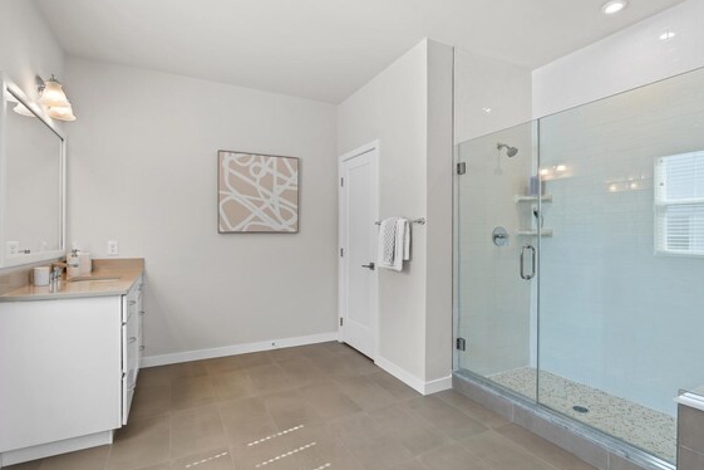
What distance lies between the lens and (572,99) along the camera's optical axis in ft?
10.3

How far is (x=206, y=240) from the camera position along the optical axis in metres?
3.77

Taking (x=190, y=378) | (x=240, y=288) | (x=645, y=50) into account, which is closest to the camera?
(x=645, y=50)

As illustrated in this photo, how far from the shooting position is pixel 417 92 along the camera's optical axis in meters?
2.99

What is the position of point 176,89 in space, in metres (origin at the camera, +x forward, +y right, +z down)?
(3.65, -1.63, -1.35)

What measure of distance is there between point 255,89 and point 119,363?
284cm

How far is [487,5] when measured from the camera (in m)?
2.48

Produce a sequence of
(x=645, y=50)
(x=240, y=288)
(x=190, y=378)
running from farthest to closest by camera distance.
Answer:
(x=240, y=288)
(x=190, y=378)
(x=645, y=50)

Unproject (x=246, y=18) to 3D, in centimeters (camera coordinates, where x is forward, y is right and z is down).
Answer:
(270, -72, -149)

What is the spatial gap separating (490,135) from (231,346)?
3.11 meters

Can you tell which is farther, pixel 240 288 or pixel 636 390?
pixel 240 288

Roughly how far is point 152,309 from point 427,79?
10.2 ft

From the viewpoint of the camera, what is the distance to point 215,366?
3.53 metres

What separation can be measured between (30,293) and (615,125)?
378 cm

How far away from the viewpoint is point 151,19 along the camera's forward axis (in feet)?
9.02

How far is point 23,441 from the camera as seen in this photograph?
2.08m

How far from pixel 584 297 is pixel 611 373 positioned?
1.87 ft

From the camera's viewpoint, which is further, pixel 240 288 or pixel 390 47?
pixel 240 288

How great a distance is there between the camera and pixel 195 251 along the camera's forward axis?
3.72 metres

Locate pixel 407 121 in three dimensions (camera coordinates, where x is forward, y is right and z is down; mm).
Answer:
(3107, 460, -928)

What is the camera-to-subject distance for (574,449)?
2023 mm

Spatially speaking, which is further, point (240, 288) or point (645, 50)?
point (240, 288)

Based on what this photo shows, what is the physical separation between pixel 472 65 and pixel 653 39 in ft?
4.06
